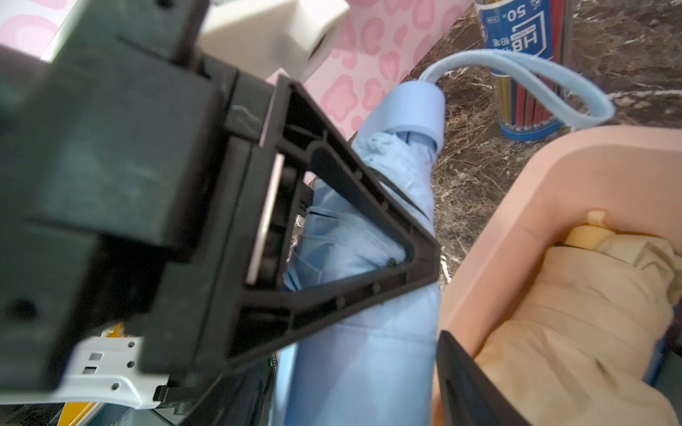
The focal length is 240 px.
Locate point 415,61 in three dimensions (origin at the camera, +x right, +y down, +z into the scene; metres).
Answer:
(0.170, -0.315, 0.528)

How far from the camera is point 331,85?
49.7cm

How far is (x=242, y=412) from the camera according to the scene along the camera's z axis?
0.08 meters

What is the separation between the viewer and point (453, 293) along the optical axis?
13.5cm

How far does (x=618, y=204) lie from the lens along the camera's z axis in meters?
0.15

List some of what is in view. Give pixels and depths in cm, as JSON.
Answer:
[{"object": "beige folded umbrella", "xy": [573, 313], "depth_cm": 13.9}, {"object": "pencil tub", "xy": [524, 111], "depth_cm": 26.5}]

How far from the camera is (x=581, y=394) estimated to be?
113 millimetres

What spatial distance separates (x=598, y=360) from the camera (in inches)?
4.86

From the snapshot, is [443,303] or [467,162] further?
[467,162]

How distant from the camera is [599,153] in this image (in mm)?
128

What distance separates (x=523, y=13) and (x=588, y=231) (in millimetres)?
168

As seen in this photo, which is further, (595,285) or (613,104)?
(613,104)

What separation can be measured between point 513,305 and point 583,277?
4.4 cm

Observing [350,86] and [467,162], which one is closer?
[467,162]

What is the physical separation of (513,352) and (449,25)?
0.60 m

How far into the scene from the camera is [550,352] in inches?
5.16

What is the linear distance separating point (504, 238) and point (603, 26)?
1.249 ft

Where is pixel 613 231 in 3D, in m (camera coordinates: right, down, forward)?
(0.181, 0.011, 0.156)
